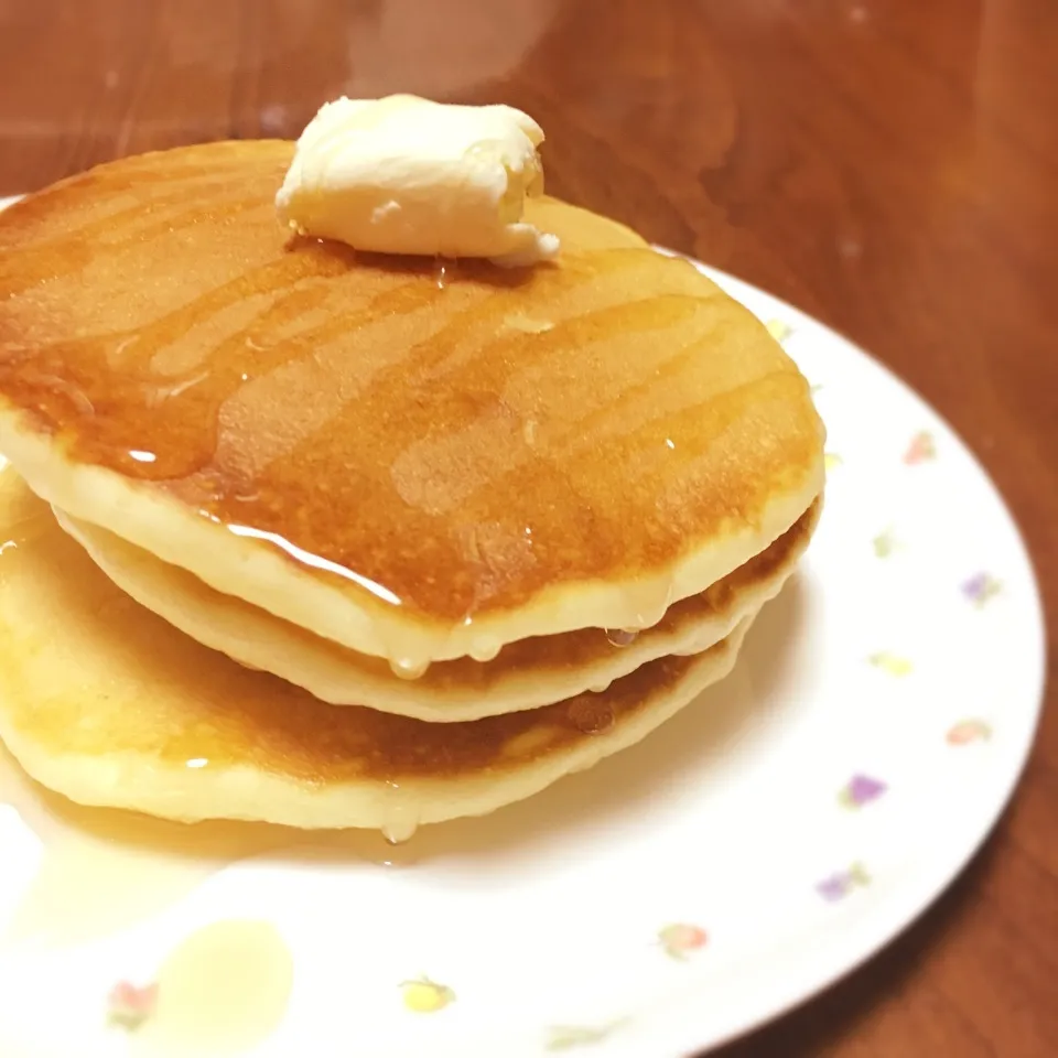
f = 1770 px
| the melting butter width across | 1.3 inches. |
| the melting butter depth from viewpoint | 8.6 inches. |
